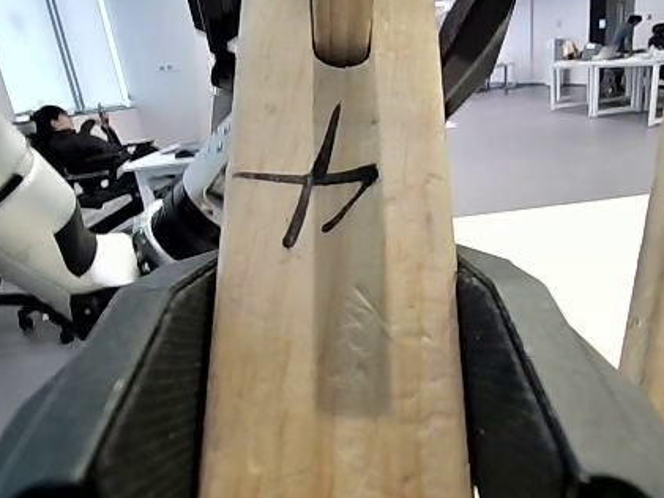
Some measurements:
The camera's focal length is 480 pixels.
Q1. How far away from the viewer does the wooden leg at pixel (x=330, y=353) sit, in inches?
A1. I'd say 3.2 inches.

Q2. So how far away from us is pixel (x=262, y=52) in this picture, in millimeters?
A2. 98 millimeters.

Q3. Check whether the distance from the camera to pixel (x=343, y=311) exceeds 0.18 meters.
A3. no

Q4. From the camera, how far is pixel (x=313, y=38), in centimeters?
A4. About 9.6 centimeters.

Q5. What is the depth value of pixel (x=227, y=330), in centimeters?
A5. Close to 8.2 centimeters.

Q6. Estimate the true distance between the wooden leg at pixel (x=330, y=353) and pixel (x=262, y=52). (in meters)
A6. I get 0.063 meters.

